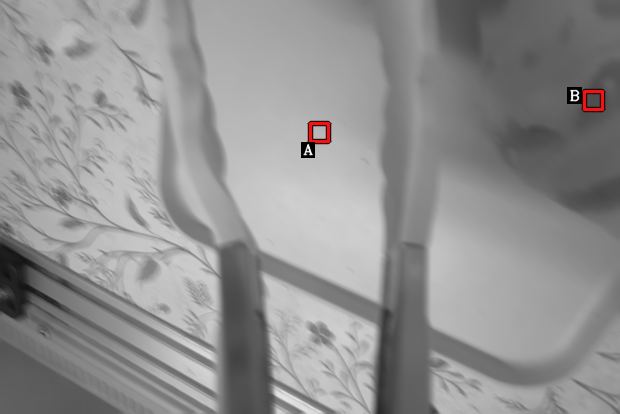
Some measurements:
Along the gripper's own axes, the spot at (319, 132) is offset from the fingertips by 2 millimetres to the left, 43 millimetres up and 123 millimetres forward.
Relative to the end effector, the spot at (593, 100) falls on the right.
